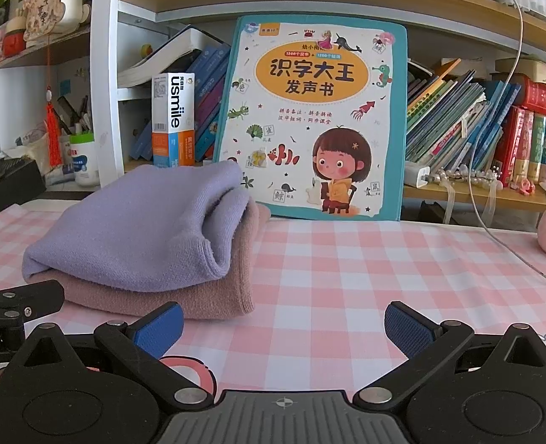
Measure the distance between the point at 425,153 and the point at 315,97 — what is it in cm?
19.8

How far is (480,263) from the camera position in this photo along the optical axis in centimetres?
28.5

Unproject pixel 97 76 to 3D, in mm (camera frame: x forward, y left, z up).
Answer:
(377, 261, 215)

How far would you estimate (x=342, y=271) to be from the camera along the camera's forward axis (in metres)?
0.281

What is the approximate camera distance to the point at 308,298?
0.799ft

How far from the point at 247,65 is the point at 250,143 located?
11.4cm

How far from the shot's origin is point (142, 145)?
1.635 ft

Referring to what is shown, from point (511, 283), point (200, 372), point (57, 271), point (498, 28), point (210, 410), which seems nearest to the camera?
point (210, 410)

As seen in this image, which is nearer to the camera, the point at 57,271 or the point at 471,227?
the point at 57,271

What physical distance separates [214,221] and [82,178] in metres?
0.426

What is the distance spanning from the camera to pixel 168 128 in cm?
41.8

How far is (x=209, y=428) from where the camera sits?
0.153 feet

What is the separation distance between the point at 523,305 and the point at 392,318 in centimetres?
21.3

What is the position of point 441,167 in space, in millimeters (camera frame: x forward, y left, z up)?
(441, -264, 87)

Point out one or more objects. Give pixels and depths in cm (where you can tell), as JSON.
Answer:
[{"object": "white cable", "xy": [500, 242]}, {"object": "lilac knit", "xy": [137, 227], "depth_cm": 24.4}]

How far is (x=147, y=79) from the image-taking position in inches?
16.34

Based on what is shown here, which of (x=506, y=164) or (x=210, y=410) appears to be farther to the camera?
(x=506, y=164)

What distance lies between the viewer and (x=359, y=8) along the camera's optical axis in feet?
1.324
